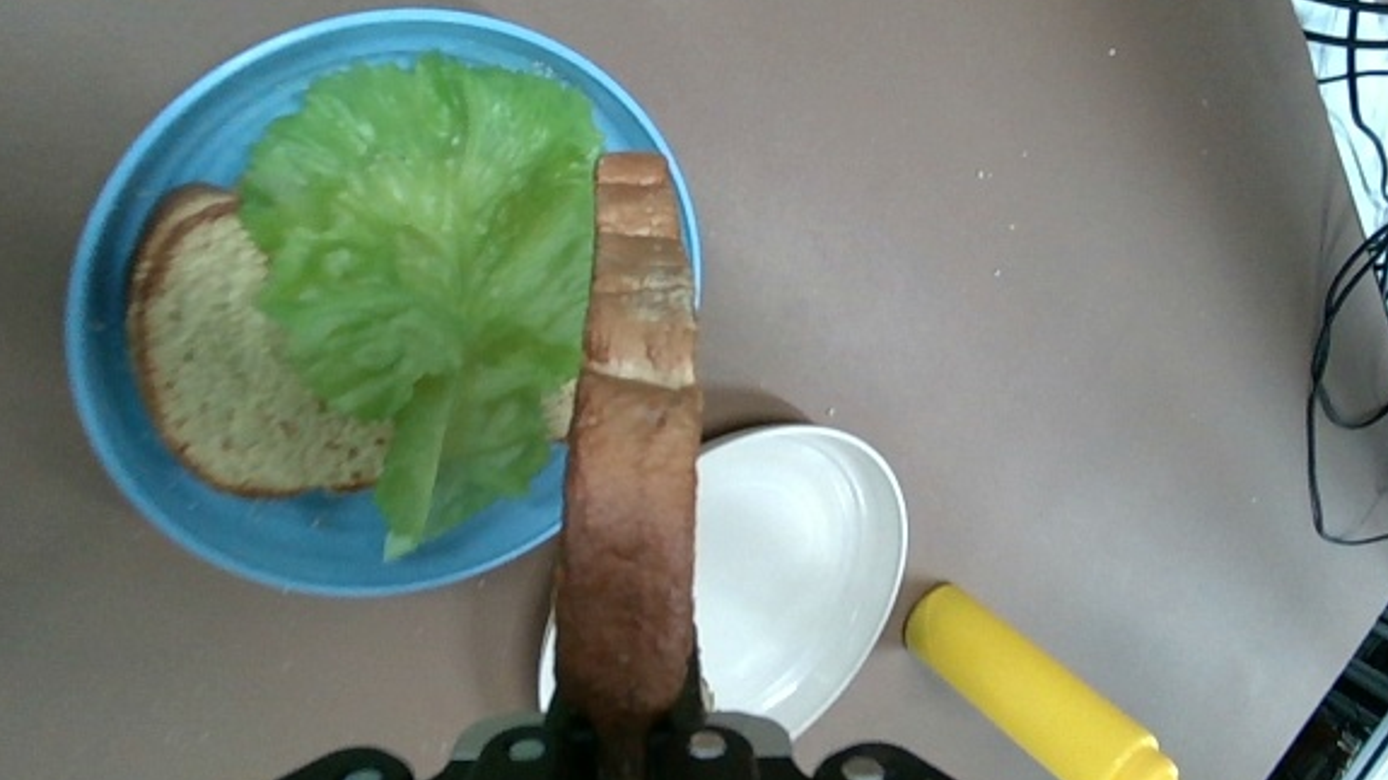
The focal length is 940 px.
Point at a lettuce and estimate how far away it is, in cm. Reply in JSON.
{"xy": [421, 204], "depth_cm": 24.8}
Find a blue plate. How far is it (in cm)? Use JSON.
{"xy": [312, 542], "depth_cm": 31.7}
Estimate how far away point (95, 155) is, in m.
0.259
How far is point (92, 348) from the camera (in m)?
0.258
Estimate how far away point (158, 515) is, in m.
0.274
